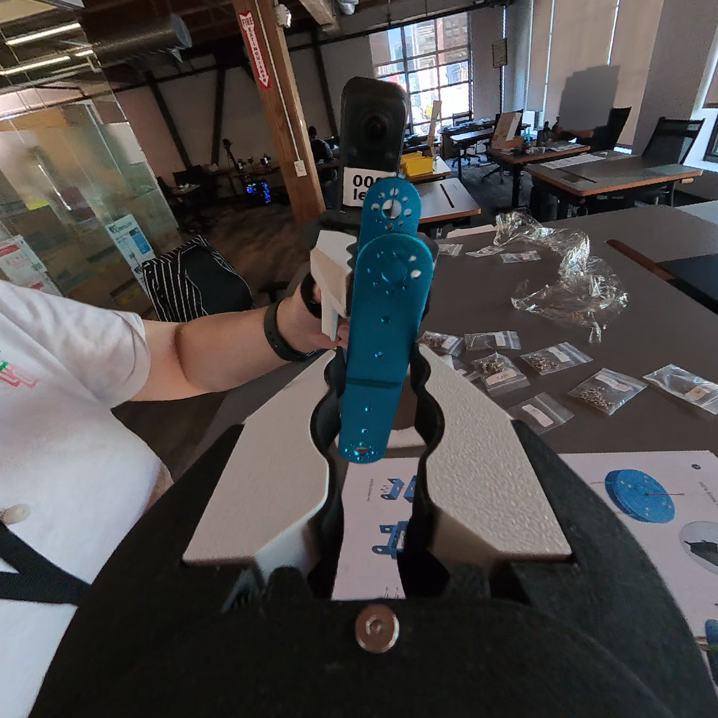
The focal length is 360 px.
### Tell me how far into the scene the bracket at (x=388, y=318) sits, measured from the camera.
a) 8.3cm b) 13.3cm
b) 13.3cm

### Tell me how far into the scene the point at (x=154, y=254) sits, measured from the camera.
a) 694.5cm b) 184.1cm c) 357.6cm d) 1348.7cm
c) 357.6cm

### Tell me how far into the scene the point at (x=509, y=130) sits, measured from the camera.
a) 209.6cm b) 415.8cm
b) 415.8cm

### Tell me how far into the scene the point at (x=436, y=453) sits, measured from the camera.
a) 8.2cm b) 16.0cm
a) 8.2cm

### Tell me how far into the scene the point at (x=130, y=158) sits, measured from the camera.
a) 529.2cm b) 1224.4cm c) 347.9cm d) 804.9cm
c) 347.9cm

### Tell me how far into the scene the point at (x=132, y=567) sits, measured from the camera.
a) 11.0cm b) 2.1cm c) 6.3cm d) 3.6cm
c) 6.3cm

